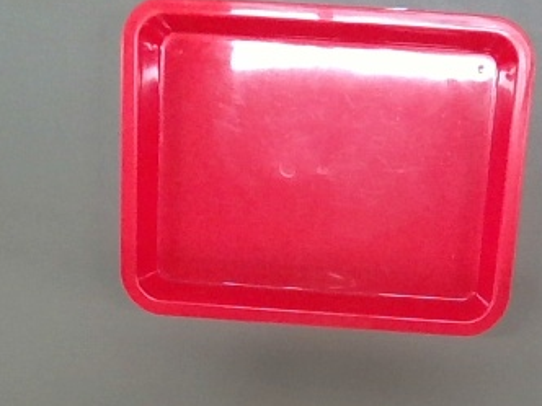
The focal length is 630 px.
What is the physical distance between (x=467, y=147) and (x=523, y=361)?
0.201 m

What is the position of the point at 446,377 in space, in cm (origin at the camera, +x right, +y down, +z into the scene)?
(16.0, 16.0, 55.6)

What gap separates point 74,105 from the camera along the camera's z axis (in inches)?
22.52

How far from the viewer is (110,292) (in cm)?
58.9

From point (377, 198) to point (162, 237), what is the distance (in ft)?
0.636

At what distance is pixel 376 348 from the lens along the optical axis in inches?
22.10

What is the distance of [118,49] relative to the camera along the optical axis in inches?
22.09

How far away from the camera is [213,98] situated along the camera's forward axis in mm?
555

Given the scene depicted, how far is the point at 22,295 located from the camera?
1.971 ft

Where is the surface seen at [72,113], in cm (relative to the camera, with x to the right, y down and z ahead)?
(-16.9, -7.6, 57.3)

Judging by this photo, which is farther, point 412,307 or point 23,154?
point 23,154

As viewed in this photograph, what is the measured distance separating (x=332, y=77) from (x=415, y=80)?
0.230ft

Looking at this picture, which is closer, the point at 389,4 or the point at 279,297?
the point at 389,4

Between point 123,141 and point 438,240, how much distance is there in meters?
0.278

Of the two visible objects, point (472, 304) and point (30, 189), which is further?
point (30, 189)

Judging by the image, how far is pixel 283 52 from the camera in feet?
1.780

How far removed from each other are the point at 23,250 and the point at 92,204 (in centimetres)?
7.8

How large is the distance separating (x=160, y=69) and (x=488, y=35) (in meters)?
0.272

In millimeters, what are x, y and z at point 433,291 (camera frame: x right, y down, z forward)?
(145, 79, 549)

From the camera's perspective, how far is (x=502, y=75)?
51.4 centimetres

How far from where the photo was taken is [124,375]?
597mm
